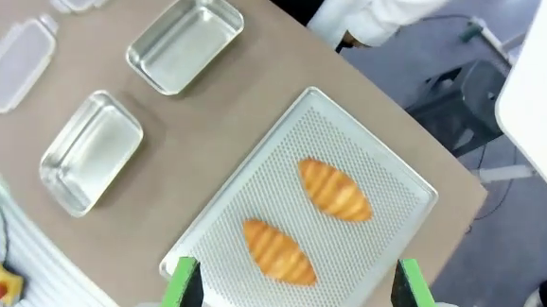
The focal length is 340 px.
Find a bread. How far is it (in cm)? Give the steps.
Position in the image: (275, 252)
Endpoints: (244, 222), (306, 285)
Apparent size = sqrt((306 - 244)^2 + (285 - 222)^2) = 88 px
Real size ≈ 14.0 cm
Depth = focal length * real size / apparent size = 340 * 14.0 / 88 = 54.1 cm
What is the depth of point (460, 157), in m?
1.588
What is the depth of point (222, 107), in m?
0.561
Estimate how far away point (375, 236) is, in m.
0.577
